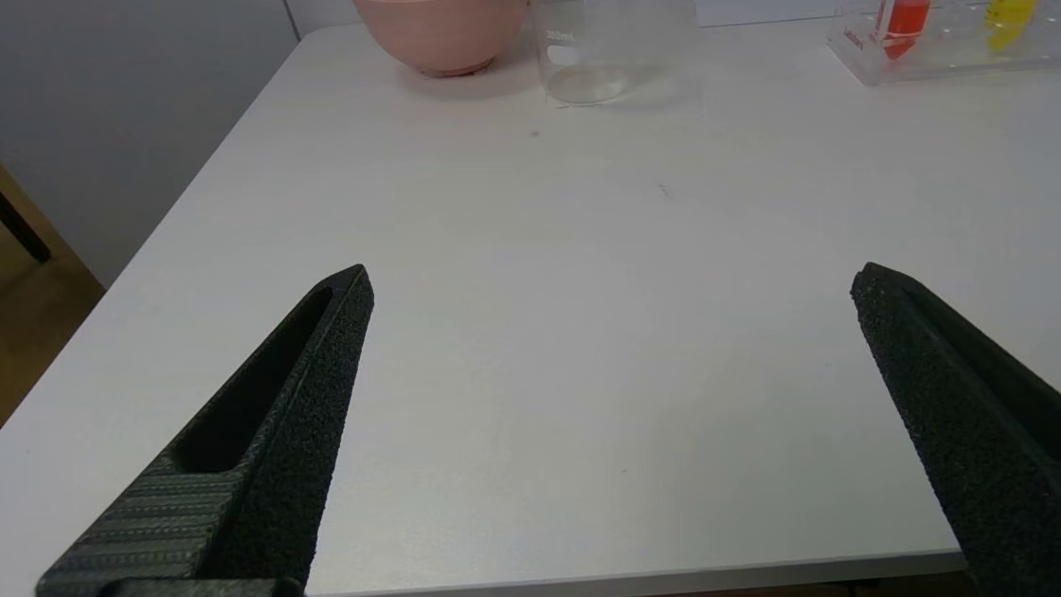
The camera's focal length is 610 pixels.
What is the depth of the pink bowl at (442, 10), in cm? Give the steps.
Real span ≈ 12.4 cm
Edges: (363, 20), (522, 20)
Span in pixels = 522 - 363 = 159 px
Depth = focal length * real span / span in pixels = 610 * 12.4 / 159 = 47.6 cm
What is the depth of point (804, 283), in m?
0.30
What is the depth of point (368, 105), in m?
0.48
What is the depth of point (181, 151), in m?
0.75
